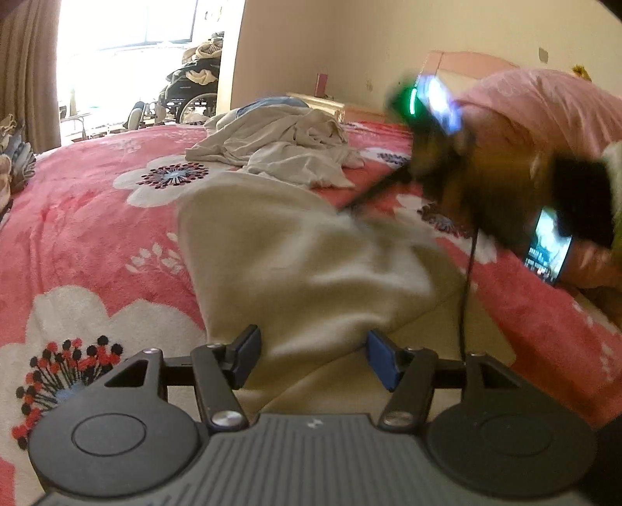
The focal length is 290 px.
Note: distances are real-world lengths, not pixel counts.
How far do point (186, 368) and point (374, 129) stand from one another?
4.228ft

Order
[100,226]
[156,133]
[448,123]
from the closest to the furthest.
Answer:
[448,123] < [100,226] < [156,133]

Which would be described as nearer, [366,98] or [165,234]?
[165,234]

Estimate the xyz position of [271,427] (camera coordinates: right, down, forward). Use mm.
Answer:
(-9, 35, 58)

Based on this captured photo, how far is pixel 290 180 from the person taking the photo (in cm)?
46.5

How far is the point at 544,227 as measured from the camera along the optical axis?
0.37 meters

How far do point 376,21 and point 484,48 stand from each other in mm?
808

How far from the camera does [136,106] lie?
1.86 meters

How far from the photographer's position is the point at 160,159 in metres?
0.52

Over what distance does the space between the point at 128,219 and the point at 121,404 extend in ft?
1.12

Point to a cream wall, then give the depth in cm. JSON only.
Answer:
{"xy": [350, 47], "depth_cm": 165.5}

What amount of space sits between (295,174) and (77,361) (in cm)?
41.2

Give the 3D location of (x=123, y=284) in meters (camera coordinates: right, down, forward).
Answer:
(-0.179, 0.014, 0.237)

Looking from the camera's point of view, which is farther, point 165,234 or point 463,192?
point 165,234

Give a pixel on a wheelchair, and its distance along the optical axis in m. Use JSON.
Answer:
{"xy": [191, 97], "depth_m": 1.825}

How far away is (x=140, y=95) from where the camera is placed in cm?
223.6

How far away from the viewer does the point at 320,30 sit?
1.59 metres

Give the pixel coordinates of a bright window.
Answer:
(124, 39)

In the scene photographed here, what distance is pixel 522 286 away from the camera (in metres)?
0.35

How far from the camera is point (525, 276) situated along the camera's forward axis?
0.37 m

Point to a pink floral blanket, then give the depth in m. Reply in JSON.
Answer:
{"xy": [97, 218], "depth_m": 0.317}
